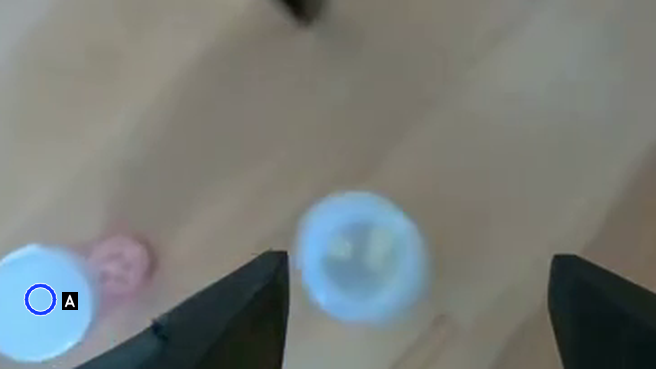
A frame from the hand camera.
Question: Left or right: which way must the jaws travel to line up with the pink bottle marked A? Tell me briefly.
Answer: Going by the photo, left.

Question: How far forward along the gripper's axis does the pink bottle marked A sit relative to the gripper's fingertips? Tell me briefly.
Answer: Something like 22 mm.

